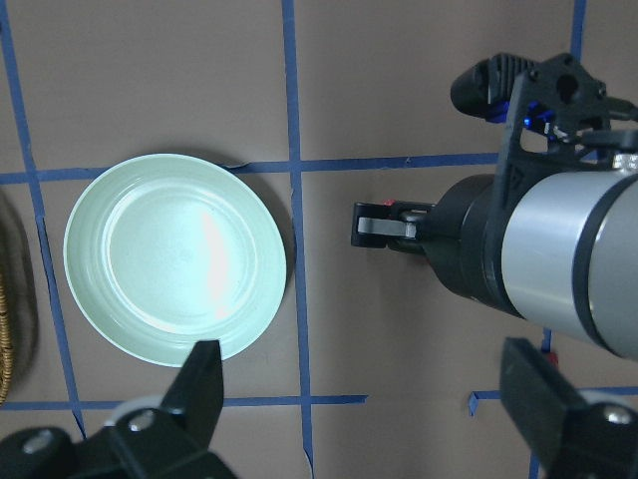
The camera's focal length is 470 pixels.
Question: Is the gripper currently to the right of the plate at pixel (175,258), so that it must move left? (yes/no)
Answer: yes

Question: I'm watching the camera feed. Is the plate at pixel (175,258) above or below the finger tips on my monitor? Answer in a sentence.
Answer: The plate at pixel (175,258) appears above the finger tips in the photo.

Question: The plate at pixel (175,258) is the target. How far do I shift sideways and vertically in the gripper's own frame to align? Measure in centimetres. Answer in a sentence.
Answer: To line the gripper up with the plate at pixel (175,258) in its own frame, it should move 15.7 centimetres to the left and 3.7 centimetres down.

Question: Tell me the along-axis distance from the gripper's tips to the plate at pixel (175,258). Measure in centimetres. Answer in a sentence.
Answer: Depth-wise, along the approach, the plate at pixel (175,258) lies in front of the fingers by 26.6 centimetres.

